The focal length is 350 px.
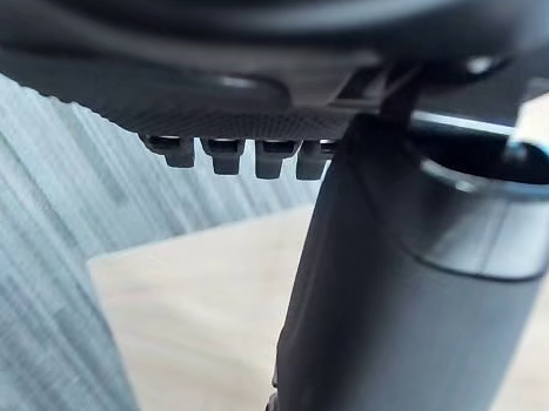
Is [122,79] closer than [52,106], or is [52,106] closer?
[122,79]

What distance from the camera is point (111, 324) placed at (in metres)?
0.573

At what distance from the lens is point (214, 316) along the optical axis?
364 mm

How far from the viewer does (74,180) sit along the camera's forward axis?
638mm

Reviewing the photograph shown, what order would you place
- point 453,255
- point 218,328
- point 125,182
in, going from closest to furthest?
1. point 453,255
2. point 218,328
3. point 125,182

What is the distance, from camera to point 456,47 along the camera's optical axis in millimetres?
45

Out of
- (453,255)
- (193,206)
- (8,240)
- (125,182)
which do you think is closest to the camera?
(453,255)

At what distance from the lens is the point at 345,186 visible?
5.4 cm

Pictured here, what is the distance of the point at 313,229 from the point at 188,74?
1.28 inches

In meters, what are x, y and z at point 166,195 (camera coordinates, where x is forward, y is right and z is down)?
(0.779, -0.245, -0.022)

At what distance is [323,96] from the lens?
54 millimetres

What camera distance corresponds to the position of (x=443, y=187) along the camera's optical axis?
44mm

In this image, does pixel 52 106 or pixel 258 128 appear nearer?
pixel 258 128

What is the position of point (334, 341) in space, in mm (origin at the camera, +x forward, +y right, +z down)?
(55, 9, 21)

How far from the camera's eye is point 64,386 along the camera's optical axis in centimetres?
56.4

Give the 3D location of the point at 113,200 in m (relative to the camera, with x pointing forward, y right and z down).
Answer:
(0.687, -0.323, -0.010)

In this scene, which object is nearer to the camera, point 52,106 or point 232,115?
point 232,115

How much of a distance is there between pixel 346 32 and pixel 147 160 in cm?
77.3

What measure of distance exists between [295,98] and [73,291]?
677 mm

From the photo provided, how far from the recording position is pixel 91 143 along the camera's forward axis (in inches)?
26.45

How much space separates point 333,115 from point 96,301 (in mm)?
688

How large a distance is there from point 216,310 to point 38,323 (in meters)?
0.393

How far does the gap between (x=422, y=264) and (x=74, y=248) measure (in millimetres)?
691
